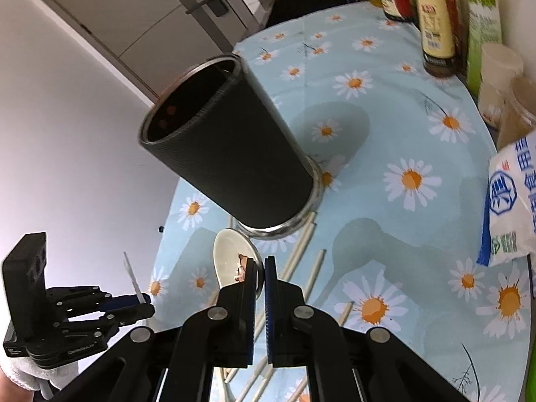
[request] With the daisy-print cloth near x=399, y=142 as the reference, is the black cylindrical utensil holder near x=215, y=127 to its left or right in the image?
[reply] left
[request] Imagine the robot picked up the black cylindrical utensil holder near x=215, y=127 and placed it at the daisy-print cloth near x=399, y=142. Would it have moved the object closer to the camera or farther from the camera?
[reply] farther
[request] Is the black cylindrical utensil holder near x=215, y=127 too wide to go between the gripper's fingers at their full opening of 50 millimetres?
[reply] yes
